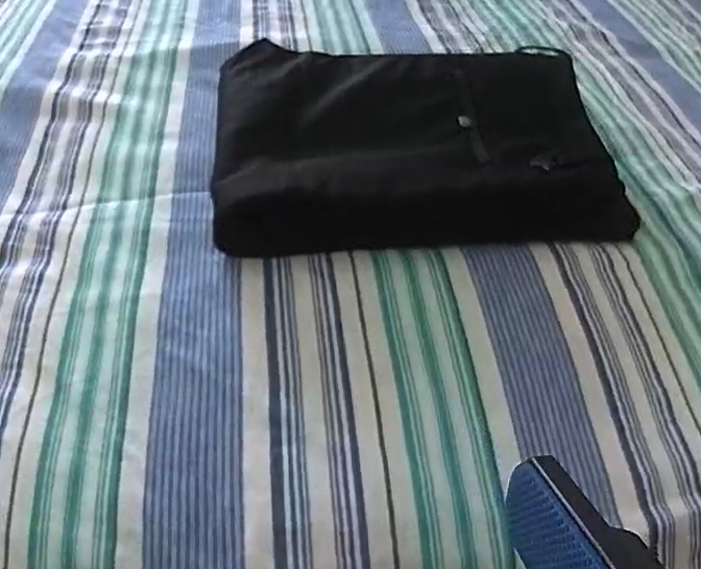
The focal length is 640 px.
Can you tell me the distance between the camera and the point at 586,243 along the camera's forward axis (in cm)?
46.5

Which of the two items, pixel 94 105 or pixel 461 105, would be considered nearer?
pixel 461 105

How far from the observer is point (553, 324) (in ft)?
1.345

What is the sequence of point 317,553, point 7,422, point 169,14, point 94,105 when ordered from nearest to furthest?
point 317,553 < point 7,422 < point 94,105 < point 169,14

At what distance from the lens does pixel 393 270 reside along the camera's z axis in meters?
0.435

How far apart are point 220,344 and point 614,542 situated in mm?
322

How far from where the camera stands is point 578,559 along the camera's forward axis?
0.090 m

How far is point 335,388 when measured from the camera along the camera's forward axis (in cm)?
37.3

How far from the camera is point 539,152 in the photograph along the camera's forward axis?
47.1 cm

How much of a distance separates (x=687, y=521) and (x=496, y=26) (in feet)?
1.975

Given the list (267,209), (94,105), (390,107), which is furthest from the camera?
(94,105)

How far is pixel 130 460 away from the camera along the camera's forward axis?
333 mm

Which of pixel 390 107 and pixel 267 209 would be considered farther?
pixel 390 107

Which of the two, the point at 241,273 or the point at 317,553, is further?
the point at 241,273

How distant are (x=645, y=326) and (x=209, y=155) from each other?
0.367 meters

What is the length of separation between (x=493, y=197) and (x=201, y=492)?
10.86 inches

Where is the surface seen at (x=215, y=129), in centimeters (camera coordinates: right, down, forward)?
(-11.7, -13.8, 55.0)

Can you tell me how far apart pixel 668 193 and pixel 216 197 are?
38.9cm

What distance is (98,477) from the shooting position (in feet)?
1.065

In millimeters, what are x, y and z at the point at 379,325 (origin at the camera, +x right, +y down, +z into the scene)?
(18, 26, 406)

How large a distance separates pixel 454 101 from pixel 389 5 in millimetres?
304

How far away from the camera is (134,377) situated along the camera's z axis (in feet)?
1.213

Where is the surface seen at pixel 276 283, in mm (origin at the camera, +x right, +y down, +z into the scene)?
(-48, 0, 422)
